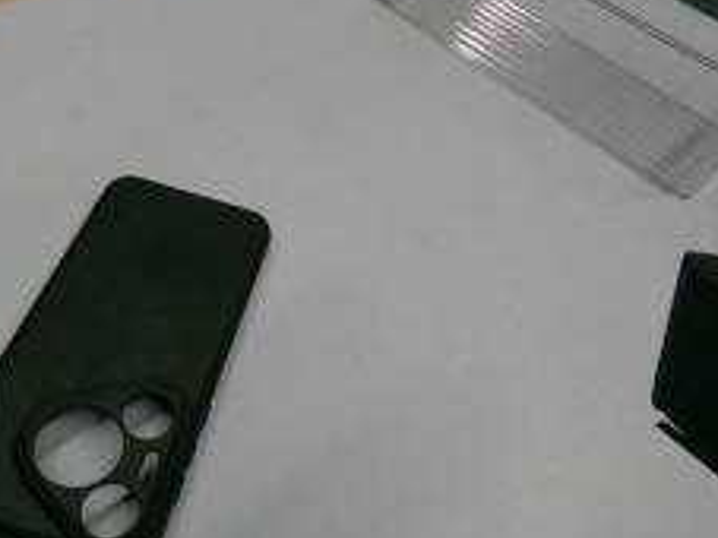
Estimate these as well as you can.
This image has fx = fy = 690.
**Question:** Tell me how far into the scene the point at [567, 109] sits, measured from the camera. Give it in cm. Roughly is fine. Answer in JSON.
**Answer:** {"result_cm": 44}

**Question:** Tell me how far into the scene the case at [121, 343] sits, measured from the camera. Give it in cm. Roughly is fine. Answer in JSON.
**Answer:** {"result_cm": 25}

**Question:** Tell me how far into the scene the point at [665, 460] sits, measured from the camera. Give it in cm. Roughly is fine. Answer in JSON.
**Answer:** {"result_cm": 29}

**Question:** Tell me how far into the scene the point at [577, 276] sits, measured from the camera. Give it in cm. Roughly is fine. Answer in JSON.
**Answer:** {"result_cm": 35}

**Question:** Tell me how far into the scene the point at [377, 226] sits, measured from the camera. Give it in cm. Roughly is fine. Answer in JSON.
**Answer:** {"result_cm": 34}

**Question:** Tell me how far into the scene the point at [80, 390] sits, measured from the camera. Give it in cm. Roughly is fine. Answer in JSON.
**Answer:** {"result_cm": 23}

